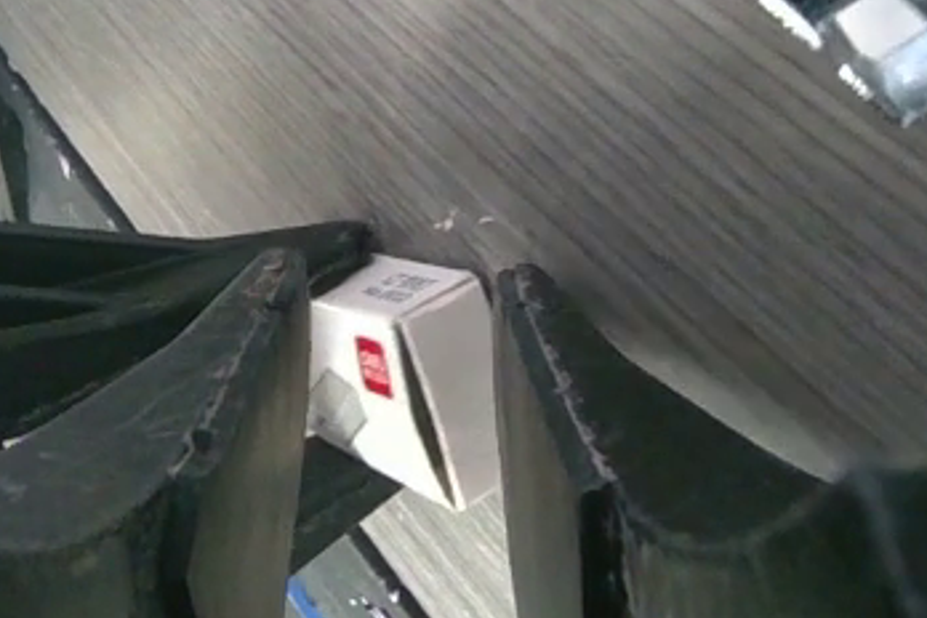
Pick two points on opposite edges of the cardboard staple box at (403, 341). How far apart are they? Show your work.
Real span ≈ 3.2 cm
Edges: (403, 262), (403, 483)
Span in the image = 483 - 262 = 221 px
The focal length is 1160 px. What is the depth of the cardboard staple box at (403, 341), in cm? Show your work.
Distance from the camera = focal length · real span / span in the image = 1160 · 3.2 / 221 = 16.8 cm
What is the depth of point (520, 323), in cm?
11.4
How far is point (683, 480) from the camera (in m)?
0.075
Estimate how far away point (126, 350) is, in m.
0.163
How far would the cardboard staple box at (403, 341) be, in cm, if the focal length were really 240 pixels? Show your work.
Distance from the camera = focal length · real span / span in the image = 240 · 3.2 / 221 = 3.5 cm
